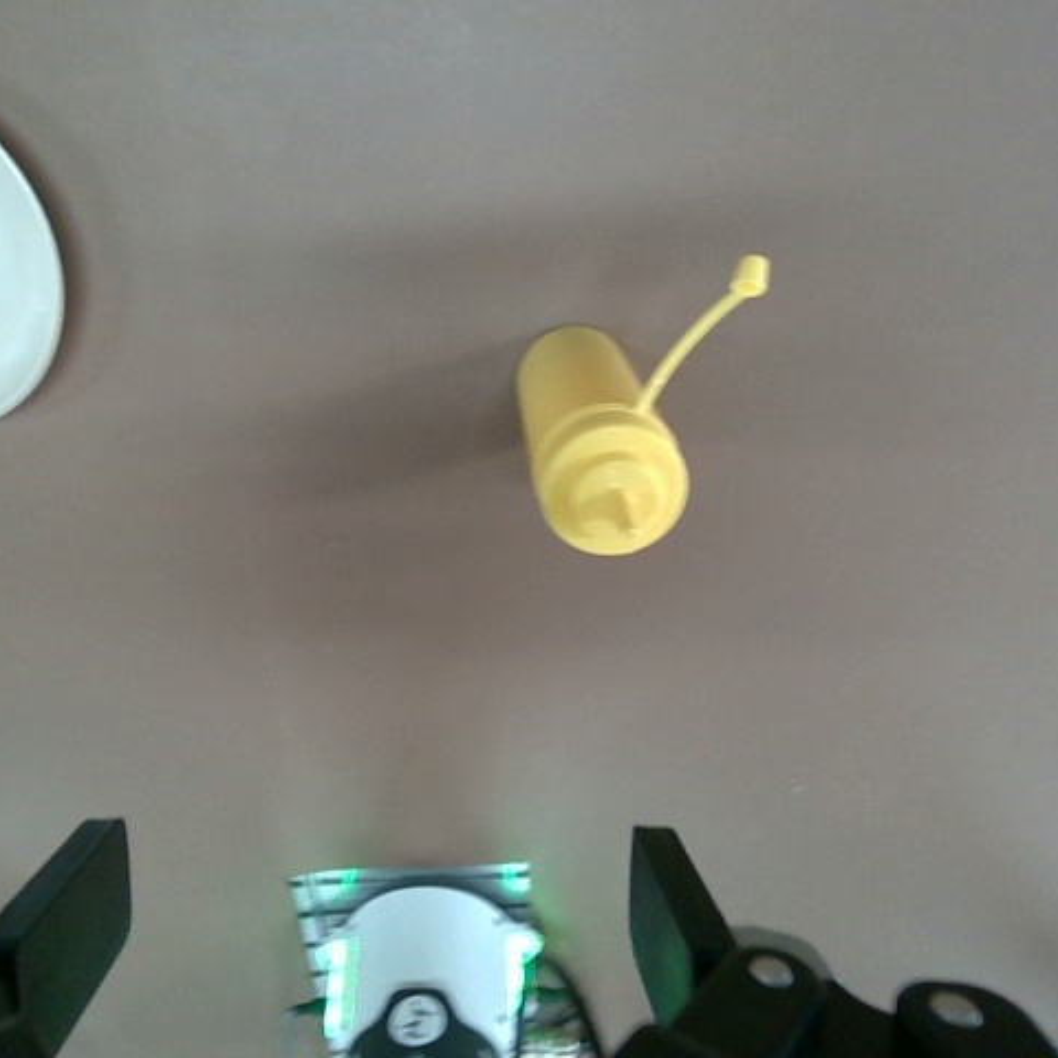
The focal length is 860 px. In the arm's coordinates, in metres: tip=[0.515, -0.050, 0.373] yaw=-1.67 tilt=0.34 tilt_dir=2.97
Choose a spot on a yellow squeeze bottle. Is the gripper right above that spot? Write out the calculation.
Yellow squeeze bottle: pixel (607, 461)
Going straight down, the gripper lands at: (434, 354)
Gap right in the image ≈ 0.075 m
Gap up in the image ≈ -0.004 m
Image right, in the arm's axes = (cos(yaw), sin(yaw)) = (cos(-1.67), sin(-1.67)) = (-0.099, -0.995)
Image up, in the arm's axes = (-sin(yaw), cos(yaw)) = (0.995, -0.099)
Move = gap right * image right + gap up * image up = 0.075 * (-0.099, -0.995) + (-0.004) * (0.995, -0.099) = (-0.011, -0.074) m
Goal = tip + move = (0.515, -0.050) + (-0.011, -0.074) = (0.504, -0.124) m
Distance to move = sqrt((-0.011)^2 + (-0.074)^2) = 0.075 m
Lined up (within 0.02 m)? 0.075 >= 0.02, so no
